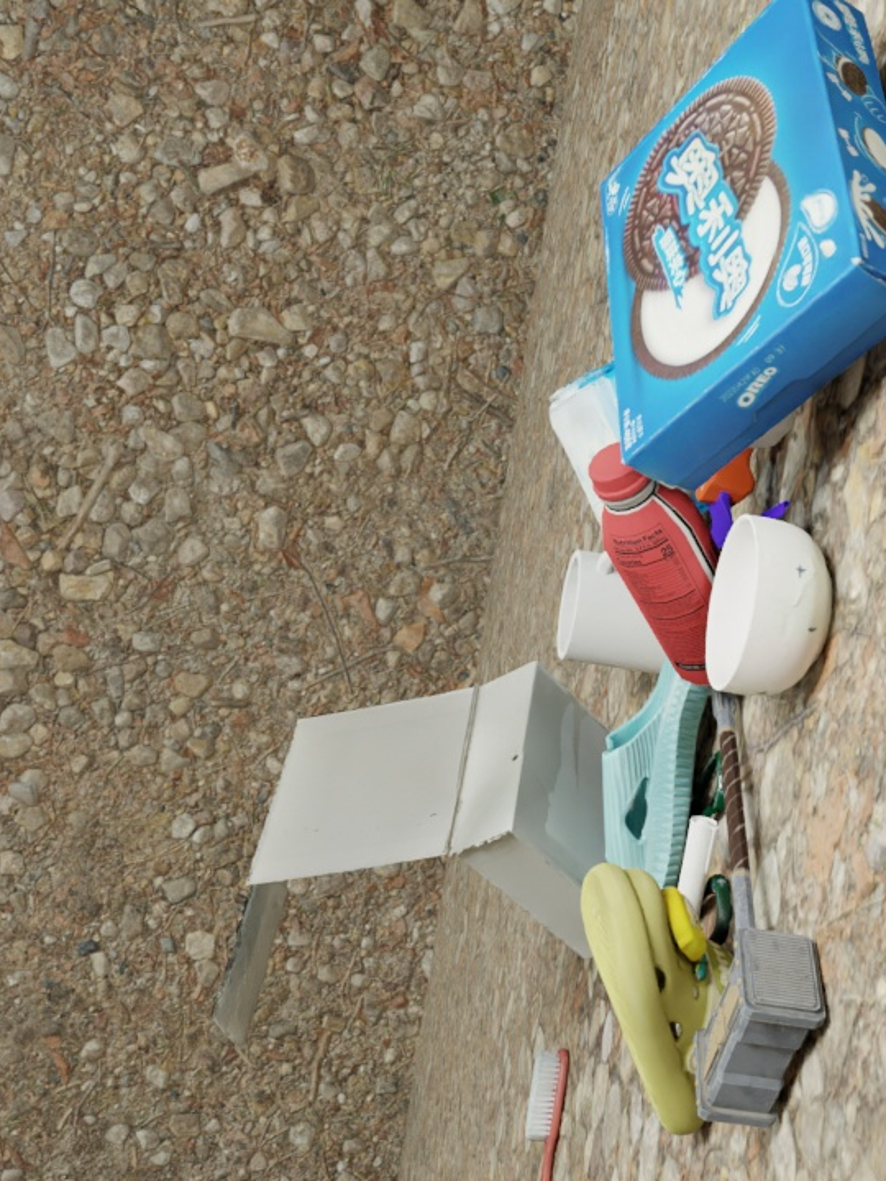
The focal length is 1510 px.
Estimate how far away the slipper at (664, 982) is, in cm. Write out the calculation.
Edges: (596, 864), (699, 1129)
Actual span across the line of sight ≈ 17.3 cm
Span in the image = √((699 - 596)² + (1129 - 864)²) = 284 px
Distance from the camera = focal length × actual span / span in the image = 1510 × 17.3 / 284 = 92.0 cm
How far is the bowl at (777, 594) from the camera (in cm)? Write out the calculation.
Edges: (767, 516), (767, 695)
Actual span across the line of sight ≈ 10.3 cm
Span in the image = 695 - 516 = 179 px
Distance from the camera = focal length × actual span / span in the image = 1510 × 10.3 / 179 = 86.9 cm
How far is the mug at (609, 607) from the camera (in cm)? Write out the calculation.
Edges: (604, 552), (604, 665)
Actual span across the line of sight ≈ 9.3 cm
Span in the image = 665 - 552 = 113 px
Distance from the camera = focal length × actual span / span in the image = 1510 × 9.3 / 113 = 124.3 cm
